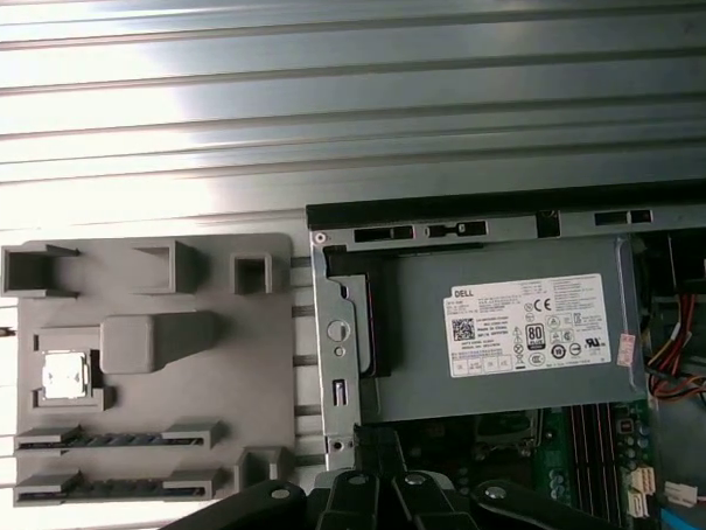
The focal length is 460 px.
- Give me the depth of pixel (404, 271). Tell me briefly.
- Pixel (404, 271) sits about 21.8 centimetres away.
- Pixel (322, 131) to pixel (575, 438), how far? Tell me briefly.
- 31.5 centimetres
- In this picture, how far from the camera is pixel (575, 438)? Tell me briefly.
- Maybe 35.0 centimetres.
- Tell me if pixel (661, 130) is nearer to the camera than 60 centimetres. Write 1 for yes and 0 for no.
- 1
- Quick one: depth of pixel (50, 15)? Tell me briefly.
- Roughly 38.7 centimetres.
